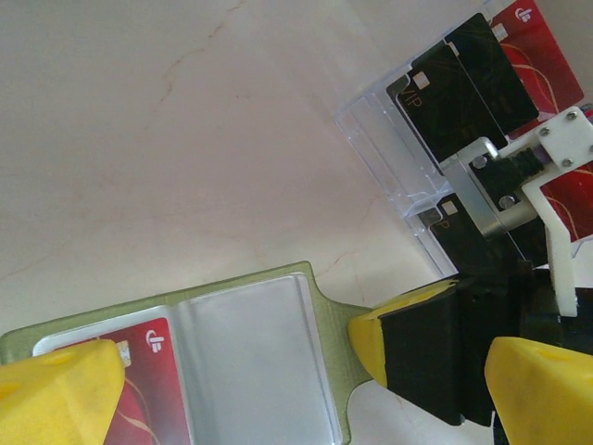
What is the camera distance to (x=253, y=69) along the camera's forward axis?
253 mm

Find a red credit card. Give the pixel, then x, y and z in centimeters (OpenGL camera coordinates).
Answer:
(140, 390), at (-7.4, -8.0, -17.2)

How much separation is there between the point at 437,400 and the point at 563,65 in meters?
0.250

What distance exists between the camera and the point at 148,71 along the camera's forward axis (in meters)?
0.215

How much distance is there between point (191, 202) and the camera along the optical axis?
0.696 feet

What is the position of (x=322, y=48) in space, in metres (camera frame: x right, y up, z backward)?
(0.021, 0.139, -0.292)

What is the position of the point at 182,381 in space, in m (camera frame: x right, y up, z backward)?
(-0.059, -0.082, -0.187)

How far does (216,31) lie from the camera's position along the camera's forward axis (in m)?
0.244

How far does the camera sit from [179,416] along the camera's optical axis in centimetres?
18.0

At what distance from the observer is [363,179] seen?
28.5cm

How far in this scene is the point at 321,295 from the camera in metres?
0.232

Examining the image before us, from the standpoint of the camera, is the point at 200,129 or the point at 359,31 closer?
the point at 200,129

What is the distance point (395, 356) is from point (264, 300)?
0.275 feet

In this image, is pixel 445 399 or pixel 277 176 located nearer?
pixel 445 399

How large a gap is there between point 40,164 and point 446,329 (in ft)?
0.676

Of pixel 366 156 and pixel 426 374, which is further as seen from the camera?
pixel 366 156

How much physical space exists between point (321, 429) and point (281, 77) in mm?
238

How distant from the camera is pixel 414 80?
26.8cm
